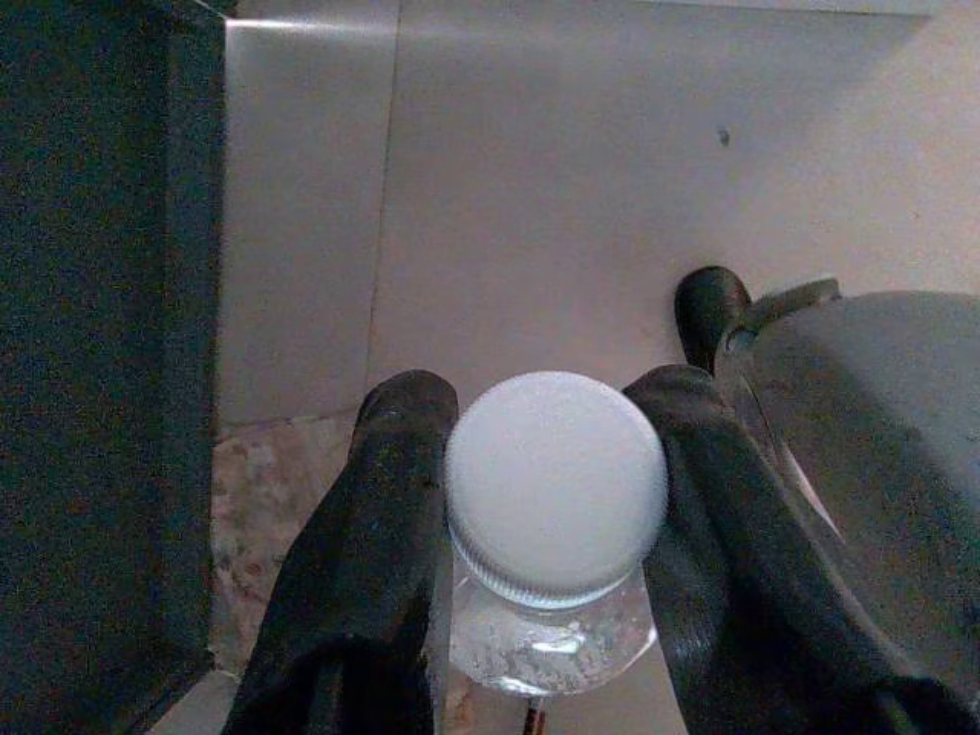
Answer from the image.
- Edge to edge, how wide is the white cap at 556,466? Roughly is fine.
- I'd say 1 inch.
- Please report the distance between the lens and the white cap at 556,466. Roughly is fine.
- 3 inches, roughly.
